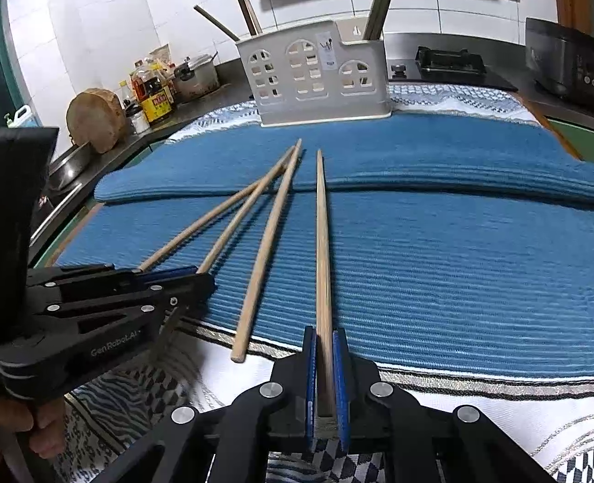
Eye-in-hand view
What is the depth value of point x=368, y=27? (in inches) 9.8 inches.
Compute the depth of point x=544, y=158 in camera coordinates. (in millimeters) 192 millimeters.
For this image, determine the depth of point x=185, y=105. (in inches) 42.5 inches.
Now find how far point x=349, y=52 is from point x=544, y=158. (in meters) 0.249 meters.
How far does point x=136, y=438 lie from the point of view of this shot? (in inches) 4.6 inches.
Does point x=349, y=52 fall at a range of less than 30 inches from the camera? Yes.
